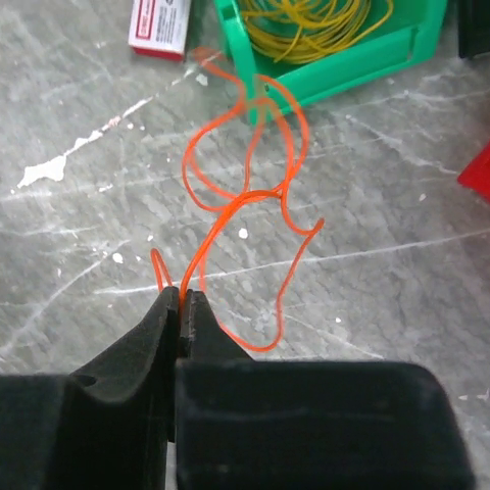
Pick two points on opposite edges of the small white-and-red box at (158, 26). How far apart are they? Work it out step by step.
True size ~ 3.6 cm
Endpoints: (131, 24), (186, 30)
Size in the image = sqrt((186 - 131)**2 + (30 - 24)**2) = 55 px
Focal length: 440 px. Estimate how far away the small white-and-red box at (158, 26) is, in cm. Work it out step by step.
Distance = focal length * true size / size in the image = 440 * 3.6 / 55 = 28.8 cm
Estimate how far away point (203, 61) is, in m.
0.31
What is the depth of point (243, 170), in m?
0.32
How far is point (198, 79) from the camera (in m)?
0.31
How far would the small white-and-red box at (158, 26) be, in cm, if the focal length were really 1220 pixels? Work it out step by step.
Distance = focal length * true size / size in the image = 1220 * 3.6 / 55 = 79.9 cm
